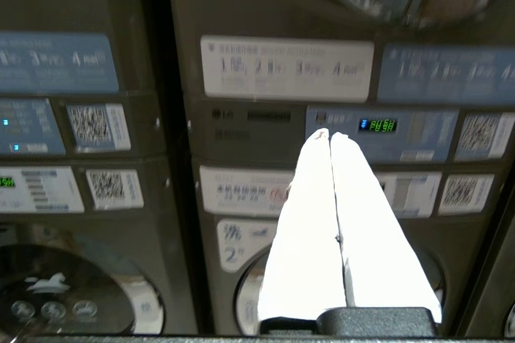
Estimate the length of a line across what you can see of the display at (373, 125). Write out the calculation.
Physical span ≈ 7.0 cm
Opposite edges: (359, 125), (397, 125)
Span in the image = 397 - 359 = 38 px
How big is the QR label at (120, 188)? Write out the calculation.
Physical span ≈ 9.7 cm
Opposite edges: (91, 189), (140, 188)
Span in the image = sqrt((140 - 91)^2 + (189 - 188)^2) = 49 px
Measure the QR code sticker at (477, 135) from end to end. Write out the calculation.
Physical span ≈ 7.3 cm
Opposite edges: (474, 150), (483, 114)
Span in the image = sqrt((483 - 474)^2 + (150 - 114)^2) = 37 px
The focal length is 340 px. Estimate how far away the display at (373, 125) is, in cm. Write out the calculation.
Depth = focal length * physical span / span in the image = 340 * 7.0 / 38 = 62.6 cm
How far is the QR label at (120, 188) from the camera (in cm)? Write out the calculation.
Depth = focal length * physical span / span in the image = 340 * 9.7 / 49 = 67.3 cm
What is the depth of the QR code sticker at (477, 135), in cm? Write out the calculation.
Depth = focal length * physical span / span in the image = 340 * 7.3 / 37 = 67.1 cm
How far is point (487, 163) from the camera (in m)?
0.678
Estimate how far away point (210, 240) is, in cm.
75.1
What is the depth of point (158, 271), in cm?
79.8
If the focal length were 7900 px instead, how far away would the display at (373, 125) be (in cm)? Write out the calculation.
Depth = focal length * physical span / span in the image = 7900 * 7.0 / 38 = 1455.3 cm
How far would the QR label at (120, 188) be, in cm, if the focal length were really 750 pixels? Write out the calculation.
Depth = focal length * physical span / span in the image = 750 * 9.7 / 49 = 148.5 cm
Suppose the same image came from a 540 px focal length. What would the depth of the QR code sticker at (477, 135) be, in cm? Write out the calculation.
Depth = focal length * physical span / span in the image = 540 * 7.3 / 37 = 106.5 cm
